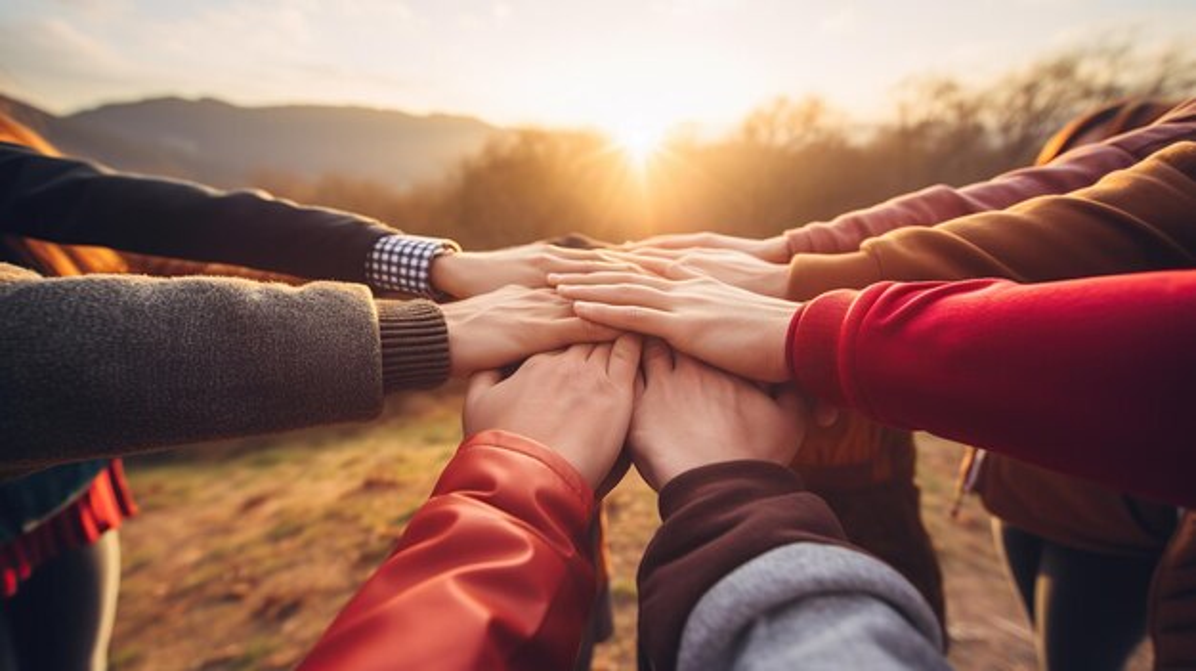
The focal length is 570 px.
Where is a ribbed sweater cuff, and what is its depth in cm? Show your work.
Position in the image: (413, 345)
Edge pixels: (407, 301), (417, 387)
Size in the image = sqrt((417 - 407)^2 + (387 - 301)^2) = 87 px
Real size ≈ 7.5 cm
Depth = focal length * real size / size in the image = 570 * 7.5 / 87 = 49.1 cm
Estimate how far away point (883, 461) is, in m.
0.606
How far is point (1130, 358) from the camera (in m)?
0.303
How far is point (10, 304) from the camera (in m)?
0.367
